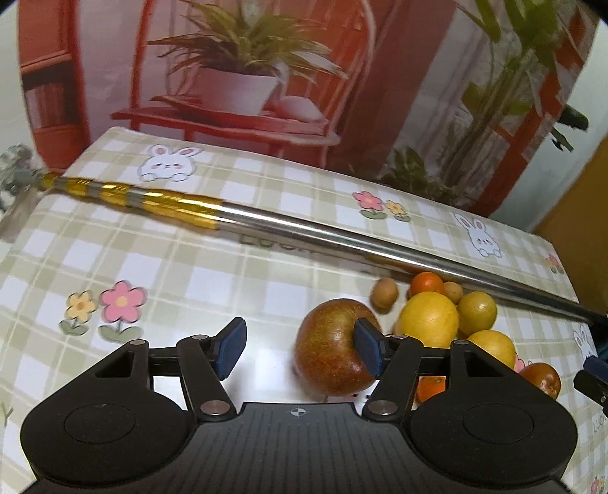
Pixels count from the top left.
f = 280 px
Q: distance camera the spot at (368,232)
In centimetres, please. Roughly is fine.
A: The spot at (368,232) sits about 32 centimetres away.
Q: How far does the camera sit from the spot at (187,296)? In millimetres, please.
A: About 217 millimetres.
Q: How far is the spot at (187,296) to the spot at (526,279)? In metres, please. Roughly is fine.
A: Roughly 0.48 metres.
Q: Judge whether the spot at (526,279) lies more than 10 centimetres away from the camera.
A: yep
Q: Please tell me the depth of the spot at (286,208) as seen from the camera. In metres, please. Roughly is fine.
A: The camera is 0.31 metres from the spot at (286,208).
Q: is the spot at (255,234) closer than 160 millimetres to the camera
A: nope
